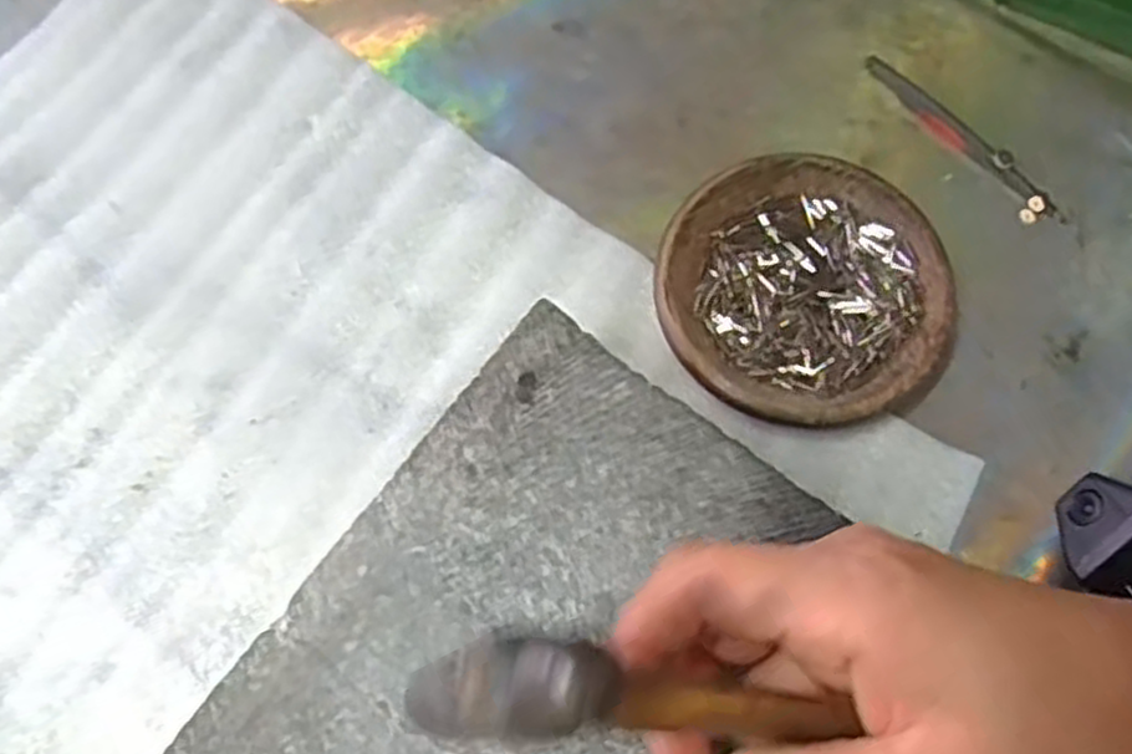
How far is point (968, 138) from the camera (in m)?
0.39
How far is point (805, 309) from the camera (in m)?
0.35
